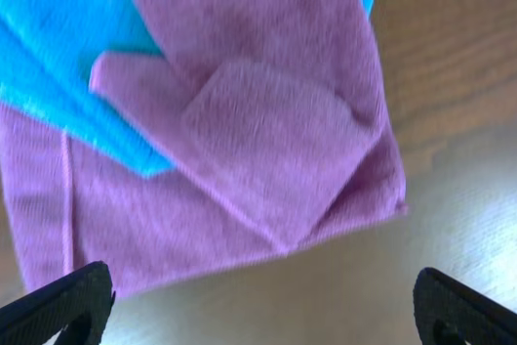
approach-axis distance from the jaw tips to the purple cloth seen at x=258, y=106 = 11.0 cm
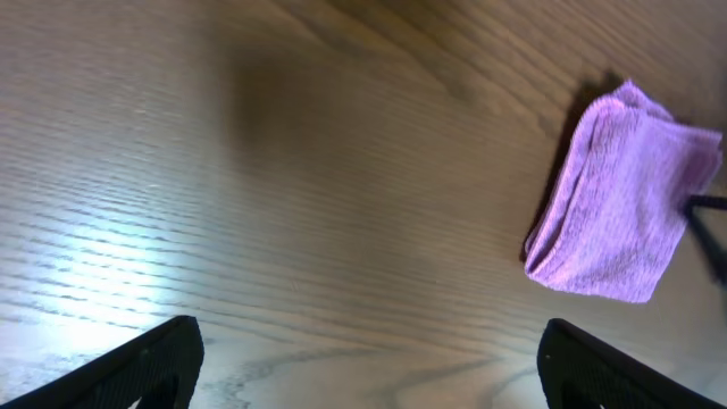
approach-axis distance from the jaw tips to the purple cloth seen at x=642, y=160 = 20.4 cm
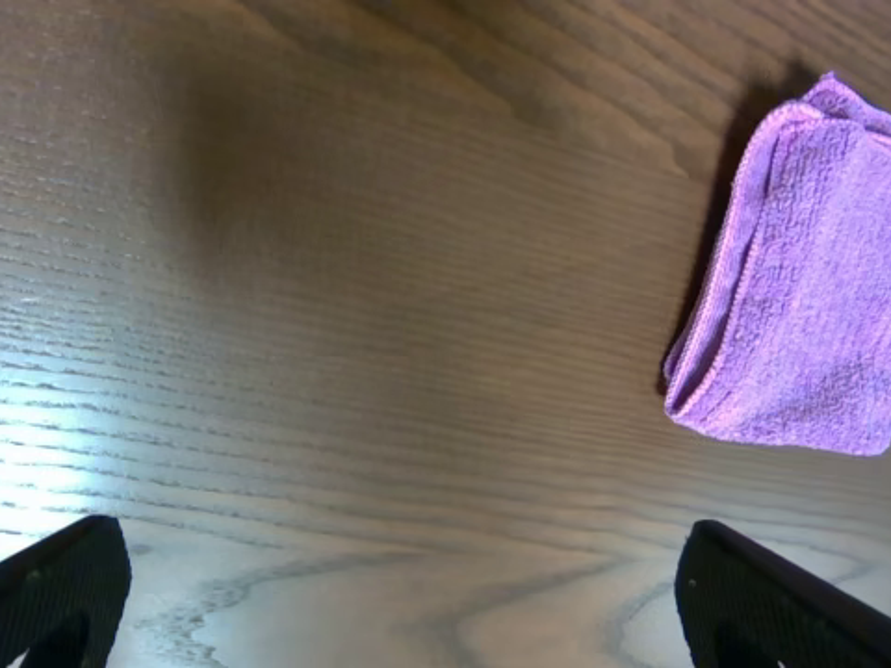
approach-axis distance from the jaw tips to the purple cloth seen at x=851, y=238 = 19.8 cm
